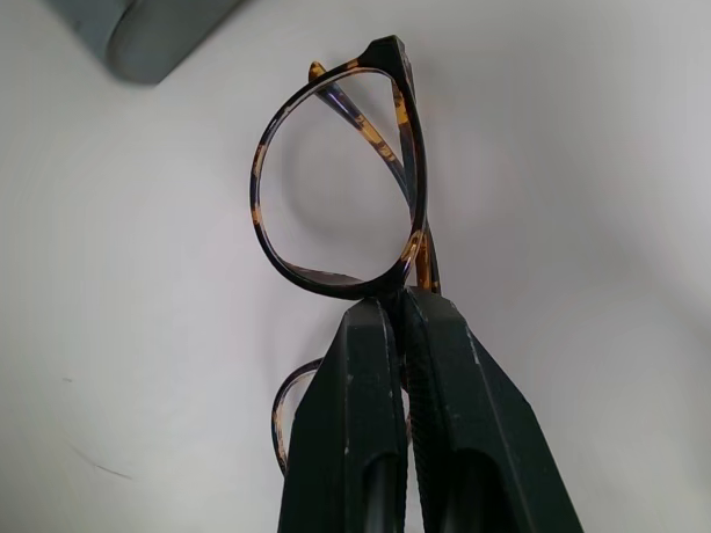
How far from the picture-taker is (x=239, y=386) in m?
0.138

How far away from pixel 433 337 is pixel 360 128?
0.078 m

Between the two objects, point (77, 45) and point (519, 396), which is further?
point (77, 45)

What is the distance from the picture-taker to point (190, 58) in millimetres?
140

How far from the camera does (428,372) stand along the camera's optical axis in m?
0.070

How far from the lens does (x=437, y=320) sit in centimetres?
7.7

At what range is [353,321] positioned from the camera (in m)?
0.079

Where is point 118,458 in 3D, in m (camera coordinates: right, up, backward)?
(-0.073, -0.059, -0.139)

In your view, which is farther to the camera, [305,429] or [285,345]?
[285,345]

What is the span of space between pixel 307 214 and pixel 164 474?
0.091m

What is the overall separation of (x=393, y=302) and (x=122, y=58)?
0.376 ft

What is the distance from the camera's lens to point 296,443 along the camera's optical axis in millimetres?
62

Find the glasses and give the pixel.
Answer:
(338, 181)

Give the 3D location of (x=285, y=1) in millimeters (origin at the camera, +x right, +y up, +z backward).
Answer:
(-21, 81, -138)

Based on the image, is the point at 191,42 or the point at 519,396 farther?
the point at 191,42

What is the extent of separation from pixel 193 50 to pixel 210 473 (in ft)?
0.429

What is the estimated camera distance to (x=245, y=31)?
0.139 m

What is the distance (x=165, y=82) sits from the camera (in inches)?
5.53
